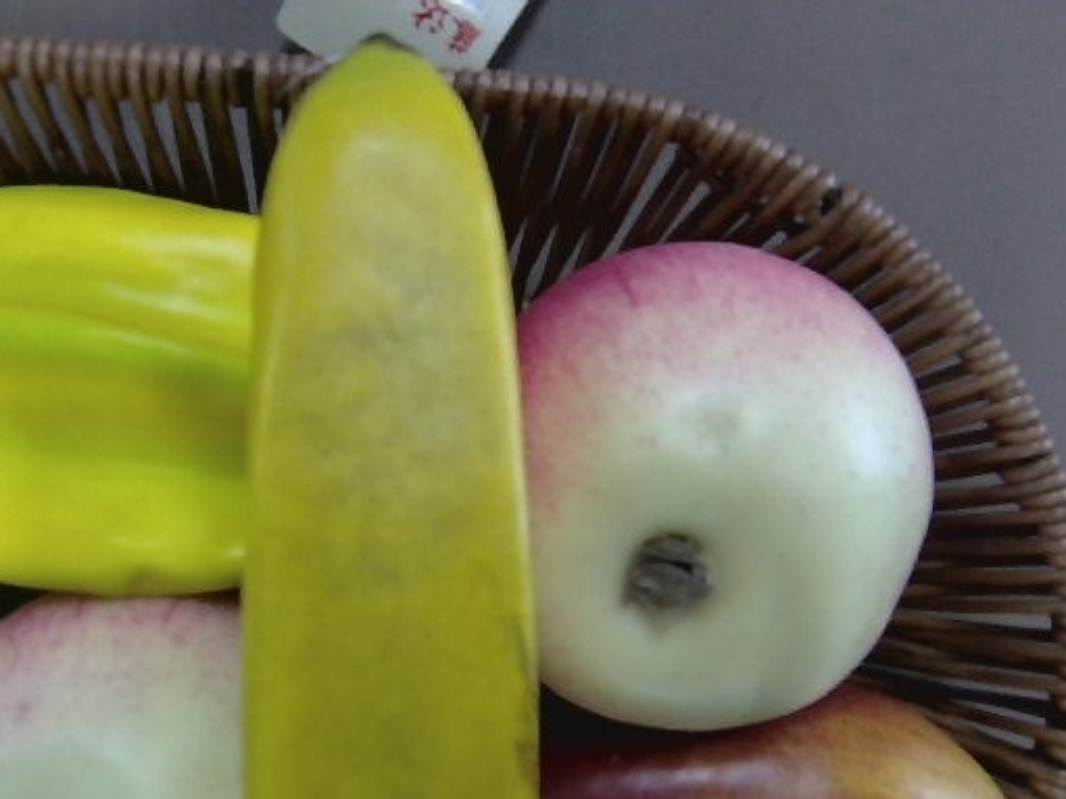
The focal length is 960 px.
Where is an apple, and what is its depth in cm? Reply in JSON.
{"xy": [733, 459], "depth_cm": 13.7}
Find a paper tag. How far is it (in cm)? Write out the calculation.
Location: (453, 32)
Edges: (284, 34), (505, 34)
Size in pixels = 505 − 284 = 221 px
Real size ≈ 4.6 cm
Distance from the camera = focal length × real size ÷ size in pixels = 960 × 4.6 ÷ 221 = 20.0 cm
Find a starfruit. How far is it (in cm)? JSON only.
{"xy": [23, 359], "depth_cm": 14.7}
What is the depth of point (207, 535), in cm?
15.9
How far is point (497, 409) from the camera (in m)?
0.118
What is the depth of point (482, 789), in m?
0.115
